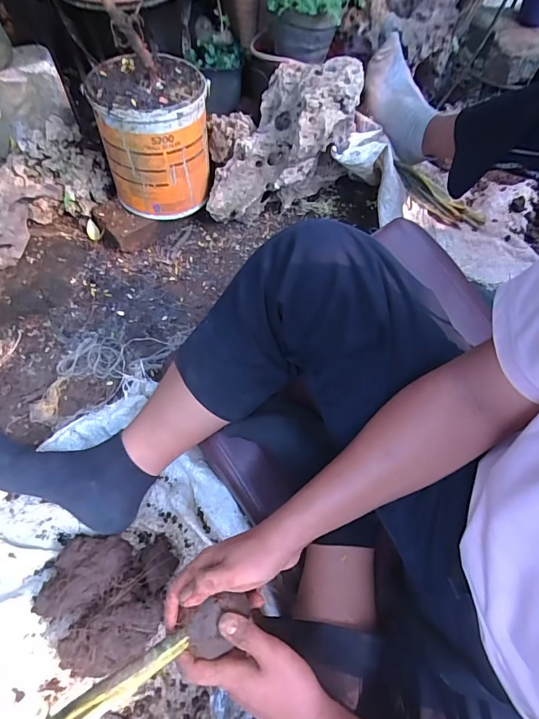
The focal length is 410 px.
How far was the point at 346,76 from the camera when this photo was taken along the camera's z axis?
2.221 ft

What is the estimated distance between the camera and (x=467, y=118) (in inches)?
25.68

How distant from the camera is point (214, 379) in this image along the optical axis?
0.456 meters

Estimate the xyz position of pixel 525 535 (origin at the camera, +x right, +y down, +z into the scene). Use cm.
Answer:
(18.5, 12.7, 29.5)

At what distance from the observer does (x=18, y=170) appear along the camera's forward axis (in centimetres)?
73.7

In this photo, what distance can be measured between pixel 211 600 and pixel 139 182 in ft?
2.046

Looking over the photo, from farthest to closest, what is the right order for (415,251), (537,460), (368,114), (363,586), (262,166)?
(368,114)
(262,166)
(415,251)
(363,586)
(537,460)

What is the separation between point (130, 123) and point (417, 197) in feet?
1.825

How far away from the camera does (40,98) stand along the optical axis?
734 millimetres

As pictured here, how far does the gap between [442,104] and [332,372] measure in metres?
0.858

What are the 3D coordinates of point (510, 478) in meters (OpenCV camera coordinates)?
(0.178, 0.088, 0.302)

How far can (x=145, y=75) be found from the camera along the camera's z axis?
0.623 m

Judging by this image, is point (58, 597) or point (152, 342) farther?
point (152, 342)

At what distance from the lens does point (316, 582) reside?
1.529 feet

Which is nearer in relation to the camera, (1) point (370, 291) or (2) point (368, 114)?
(1) point (370, 291)

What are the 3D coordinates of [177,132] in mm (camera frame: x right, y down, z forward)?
(-140, -348, 624)

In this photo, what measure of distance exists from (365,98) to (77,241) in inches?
24.03

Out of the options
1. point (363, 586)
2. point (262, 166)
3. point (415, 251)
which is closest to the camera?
point (363, 586)

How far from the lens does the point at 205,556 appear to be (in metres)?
0.403

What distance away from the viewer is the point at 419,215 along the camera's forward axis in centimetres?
81.5

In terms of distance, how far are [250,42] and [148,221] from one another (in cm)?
41.9

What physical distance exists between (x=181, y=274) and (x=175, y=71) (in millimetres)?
324

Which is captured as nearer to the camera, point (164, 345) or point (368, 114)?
point (164, 345)
